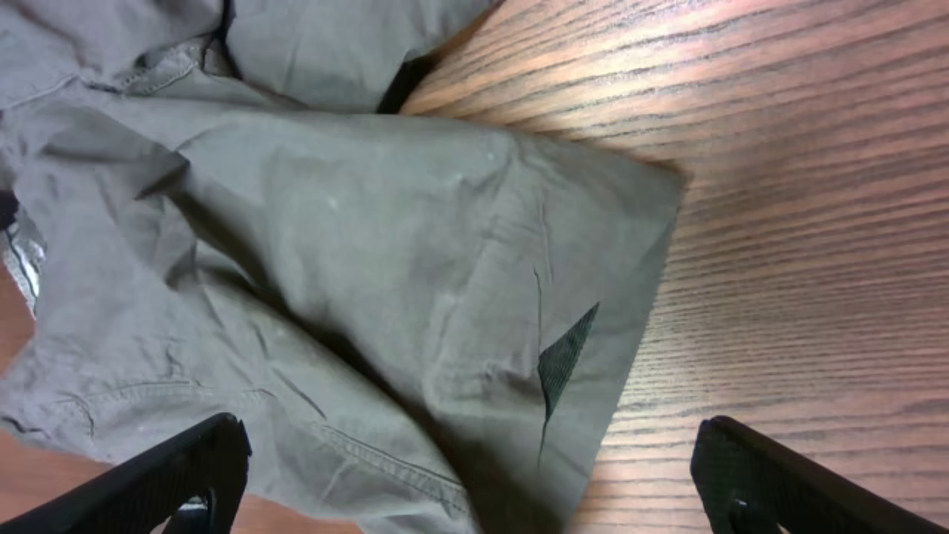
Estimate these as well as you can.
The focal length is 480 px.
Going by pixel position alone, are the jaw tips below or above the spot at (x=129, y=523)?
Above.

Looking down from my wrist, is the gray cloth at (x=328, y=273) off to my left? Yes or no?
Yes.

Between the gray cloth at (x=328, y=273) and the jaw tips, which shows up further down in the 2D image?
The jaw tips.

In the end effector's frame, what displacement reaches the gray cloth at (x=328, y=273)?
77 mm to the left, 40 mm down, 159 mm forward.

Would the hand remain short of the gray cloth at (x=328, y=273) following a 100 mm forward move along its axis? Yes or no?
Yes.

